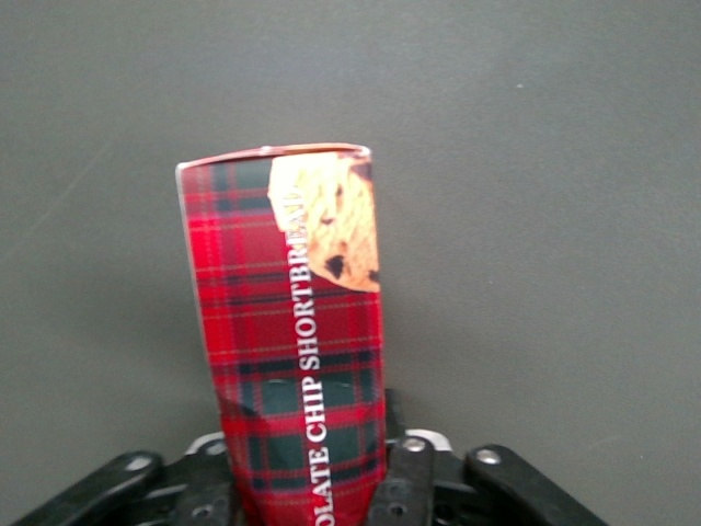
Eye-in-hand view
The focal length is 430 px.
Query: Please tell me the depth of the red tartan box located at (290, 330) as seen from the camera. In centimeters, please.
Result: 10 centimeters
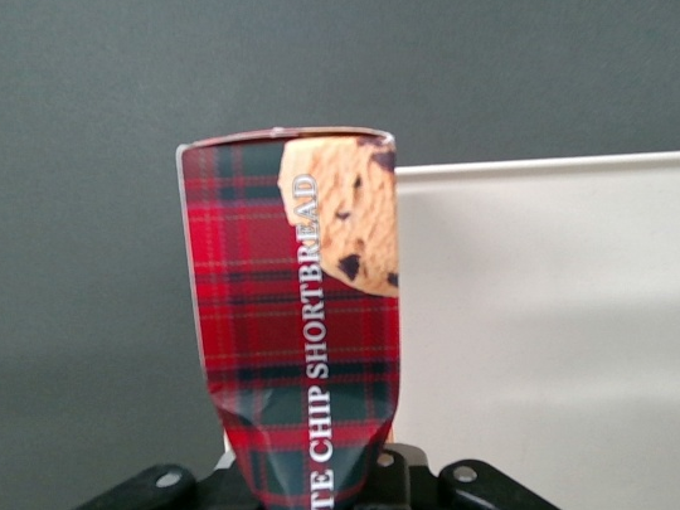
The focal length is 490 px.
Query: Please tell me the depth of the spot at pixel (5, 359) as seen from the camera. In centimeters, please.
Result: 26 centimeters
